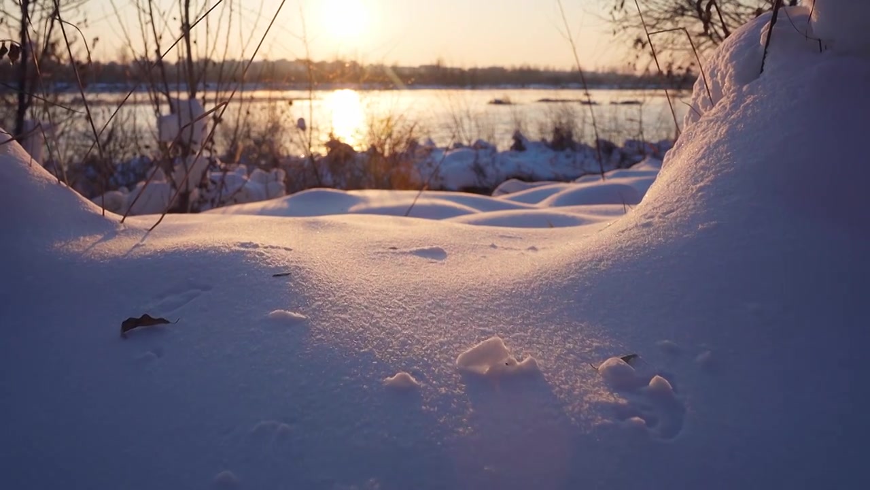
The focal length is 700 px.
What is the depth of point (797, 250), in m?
0.683
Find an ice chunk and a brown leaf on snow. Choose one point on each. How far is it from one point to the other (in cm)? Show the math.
Ice chunk: at (493, 359), depth ≈ 64.4 cm
Brown leaf on snow: at (142, 322), depth ≈ 69.5 cm
Offset across the image ≈ 34.4 cm
Depth offset = 69.5 - 64.4 = 5.1 cm
Distance = √(offset across the image² + depth offset²) = √(34.4² + 5.1²) = 34.8 cm
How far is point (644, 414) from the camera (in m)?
0.601
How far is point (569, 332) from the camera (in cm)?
67.9
